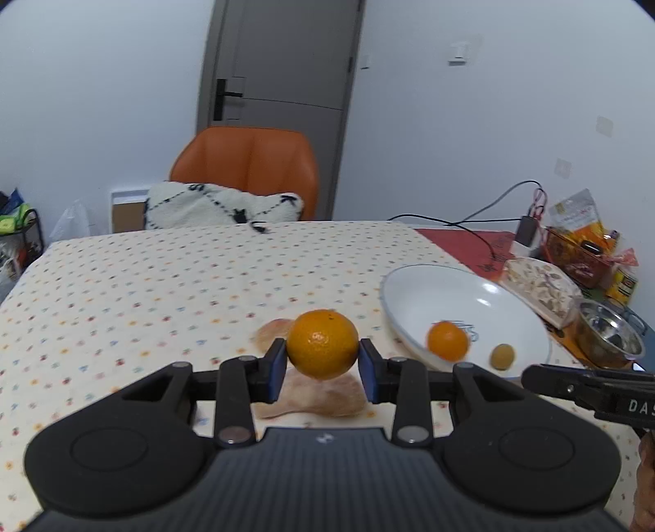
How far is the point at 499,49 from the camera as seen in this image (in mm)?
729

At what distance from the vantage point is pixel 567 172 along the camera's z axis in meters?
0.64

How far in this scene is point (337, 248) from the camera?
49.3cm

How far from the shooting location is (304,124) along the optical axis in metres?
1.64

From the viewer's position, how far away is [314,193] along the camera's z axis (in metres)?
0.88

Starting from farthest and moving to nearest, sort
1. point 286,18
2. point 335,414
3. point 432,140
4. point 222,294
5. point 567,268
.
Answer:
1. point 286,18
2. point 432,140
3. point 567,268
4. point 222,294
5. point 335,414

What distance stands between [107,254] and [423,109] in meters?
1.29

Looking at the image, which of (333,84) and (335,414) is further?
(333,84)

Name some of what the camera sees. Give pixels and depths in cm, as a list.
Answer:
- round mandarin (321,343): 13.6 cm
- floral tabletop (163,286): 32.7 cm

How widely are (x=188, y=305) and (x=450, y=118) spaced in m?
1.17

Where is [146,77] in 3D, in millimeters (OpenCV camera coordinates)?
(-922, -1014, 1134)

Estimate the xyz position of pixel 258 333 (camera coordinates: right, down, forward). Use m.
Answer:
(-0.060, 0.054, 0.269)

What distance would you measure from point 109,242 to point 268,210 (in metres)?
0.49

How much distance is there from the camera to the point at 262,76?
139.3 cm

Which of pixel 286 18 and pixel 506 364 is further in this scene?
pixel 286 18

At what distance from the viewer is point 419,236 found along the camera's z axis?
0.60m

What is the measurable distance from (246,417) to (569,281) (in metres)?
0.49

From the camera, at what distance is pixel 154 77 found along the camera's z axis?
45.35 inches
